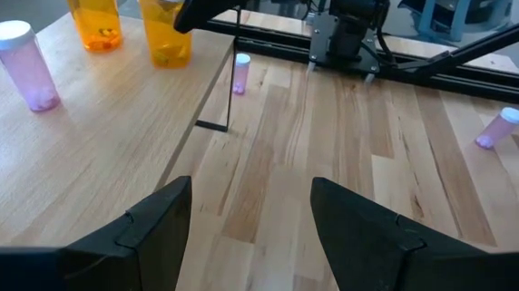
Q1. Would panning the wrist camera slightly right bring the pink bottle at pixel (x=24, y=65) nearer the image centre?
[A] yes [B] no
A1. [B]

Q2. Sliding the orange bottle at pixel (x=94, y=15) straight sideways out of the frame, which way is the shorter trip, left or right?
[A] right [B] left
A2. [B]

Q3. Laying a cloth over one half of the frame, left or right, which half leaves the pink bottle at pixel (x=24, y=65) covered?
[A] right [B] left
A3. [B]

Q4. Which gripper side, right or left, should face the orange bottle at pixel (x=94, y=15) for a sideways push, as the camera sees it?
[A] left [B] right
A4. [A]

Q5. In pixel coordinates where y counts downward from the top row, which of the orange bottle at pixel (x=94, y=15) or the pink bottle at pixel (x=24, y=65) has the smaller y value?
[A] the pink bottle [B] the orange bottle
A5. [B]

